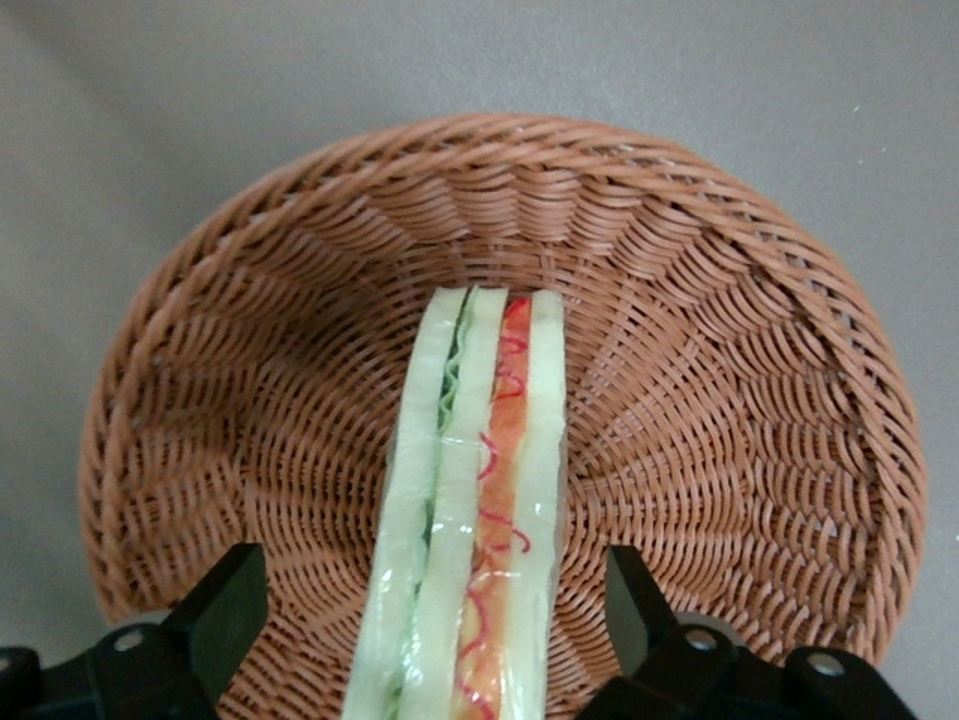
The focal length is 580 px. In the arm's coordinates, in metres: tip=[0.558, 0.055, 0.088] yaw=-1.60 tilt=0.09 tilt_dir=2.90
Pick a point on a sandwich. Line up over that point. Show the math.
Sandwich: at (472, 524)
Where the gripper would land: (440, 554)
Gap right in the image ≈ 0.009 m
Gap up in the image ≈ 0.009 m
Image right, in the arm's axes = (cos(yaw), sin(yaw)) = (cos(-1.60), sin(-1.60)) = (-0.029, -1.000)
Image up, in the arm's axes = (-sin(yaw), cos(yaw)) = (1.000, -0.029)
Move = gap right * image right + gap up * image up = 0.009 * (-0.029, -1.000) + 0.009 * (1.000, -0.029) = (0.009, -0.009) m
Target = tip + move = (0.558, 0.055) + (0.009, -0.009) = (0.567, 0.046) m
Distance to move = sqrt(0.009^2 + (-0.009)^2) = 0.013 m
Lined up already (within 0.02 m)? 0.013 < 0.02, so yes
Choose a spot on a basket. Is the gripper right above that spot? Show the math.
Basket: at (270, 362)
Where the gripper would land: (440, 554)
Gap right in the image ≈ -0.073 m
Gap up in the image ≈ 0.037 m
Image right, in the arm's axes = (cos(yaw), sin(yaw)) = (cos(-1.60), sin(-1.60)) = (-0.029, -1.000)
Image up, in the arm's axes = (-sin(yaw), cos(yaw)) = (1.000, -0.029)
Move = gap right * image right + gap up * image up = -0.073 * (-0.029, -1.000) + 0.037 * (1.000, -0.029) = (0.039, 0.072) m
Target = tip + move = (0.558, 0.055) + (0.039, 0.072) = (0.597, 0.127) m
Distance to move = sqrt(0.039^2 + 0.072^2) = 0.082 m
Lined up (within 0.02 m)? 0.082 >= 0.02, so no
